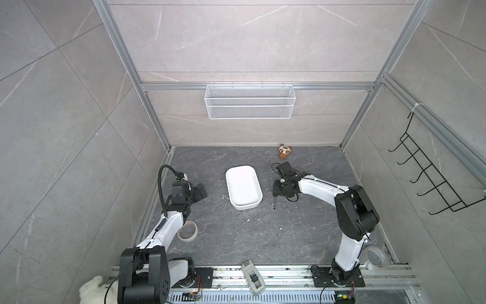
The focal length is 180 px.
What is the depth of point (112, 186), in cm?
76.5
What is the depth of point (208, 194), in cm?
100.0
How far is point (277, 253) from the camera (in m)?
0.813
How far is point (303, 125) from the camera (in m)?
1.150
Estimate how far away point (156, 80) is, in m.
0.918
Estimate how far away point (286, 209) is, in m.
0.946
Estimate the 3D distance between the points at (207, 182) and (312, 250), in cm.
62.6
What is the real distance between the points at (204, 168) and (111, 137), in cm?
48.4
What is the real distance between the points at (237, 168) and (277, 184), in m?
0.261
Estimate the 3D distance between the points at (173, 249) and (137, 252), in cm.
45.1
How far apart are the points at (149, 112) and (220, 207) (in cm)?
65.4
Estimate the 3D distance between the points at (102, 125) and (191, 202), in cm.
45.5
